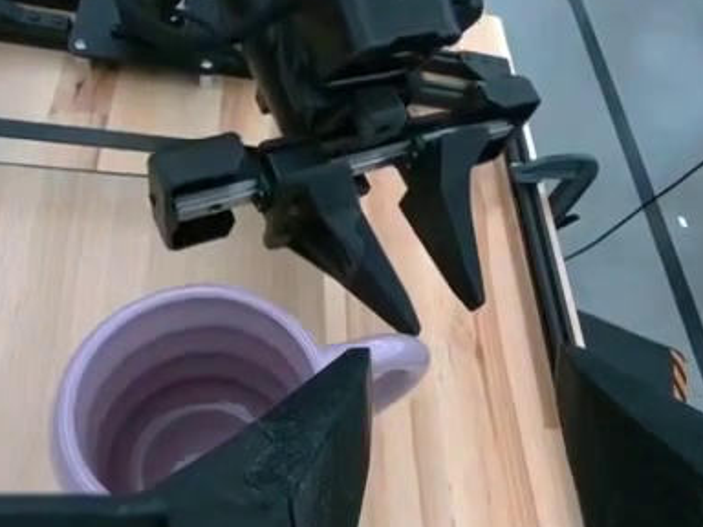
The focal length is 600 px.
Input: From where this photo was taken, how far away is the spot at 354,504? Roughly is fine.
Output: 88 mm
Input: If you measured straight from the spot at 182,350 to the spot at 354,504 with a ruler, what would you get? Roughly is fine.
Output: 136 mm
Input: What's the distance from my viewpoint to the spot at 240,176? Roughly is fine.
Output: 244 mm
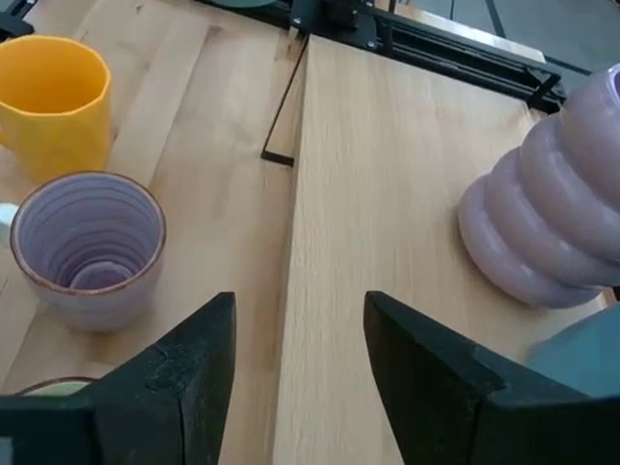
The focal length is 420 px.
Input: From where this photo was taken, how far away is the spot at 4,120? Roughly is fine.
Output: 275 mm
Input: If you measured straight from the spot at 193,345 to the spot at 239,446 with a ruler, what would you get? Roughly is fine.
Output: 258 mm
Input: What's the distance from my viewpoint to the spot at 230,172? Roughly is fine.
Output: 418 mm
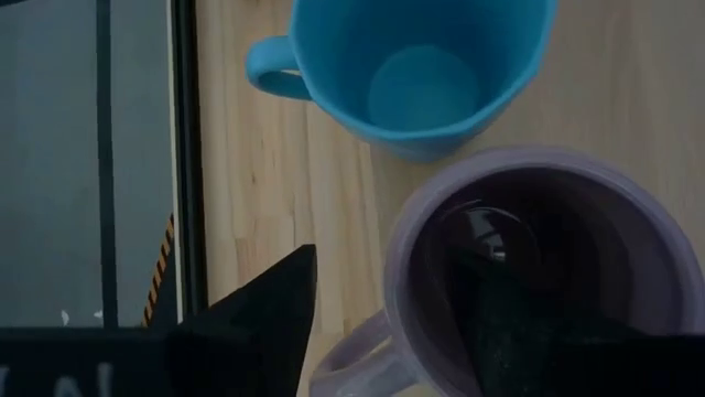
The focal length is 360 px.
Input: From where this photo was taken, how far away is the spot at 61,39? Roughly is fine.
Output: 1571 mm
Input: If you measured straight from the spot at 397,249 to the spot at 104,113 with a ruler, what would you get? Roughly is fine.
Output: 1790 mm
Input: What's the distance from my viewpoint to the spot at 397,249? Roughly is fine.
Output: 108 mm
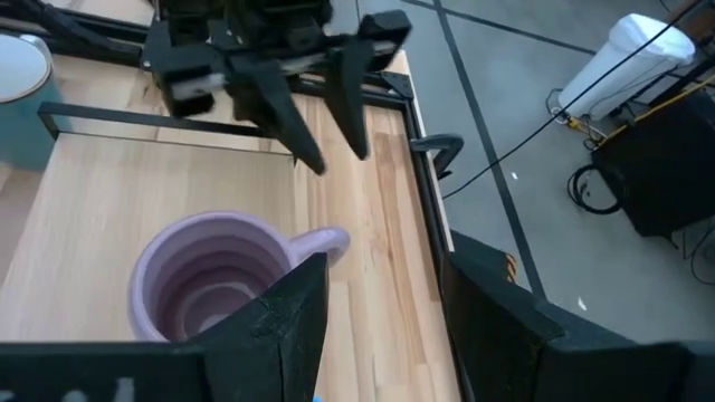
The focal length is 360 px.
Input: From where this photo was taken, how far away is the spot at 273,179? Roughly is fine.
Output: 341 mm
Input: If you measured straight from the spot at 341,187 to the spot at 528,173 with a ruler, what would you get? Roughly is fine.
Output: 1814 mm
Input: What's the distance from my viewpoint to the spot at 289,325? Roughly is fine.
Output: 64 mm
